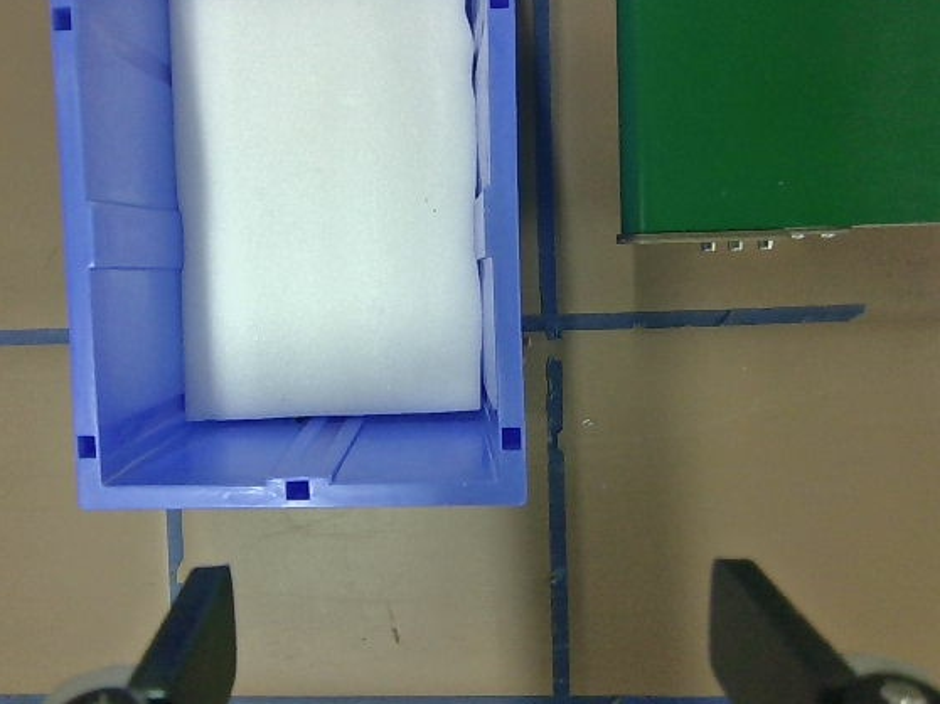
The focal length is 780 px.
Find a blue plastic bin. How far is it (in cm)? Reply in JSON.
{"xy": [144, 458], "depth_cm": 38.8}
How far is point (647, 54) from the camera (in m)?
0.393
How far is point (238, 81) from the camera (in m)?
0.444
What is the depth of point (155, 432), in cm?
41.1
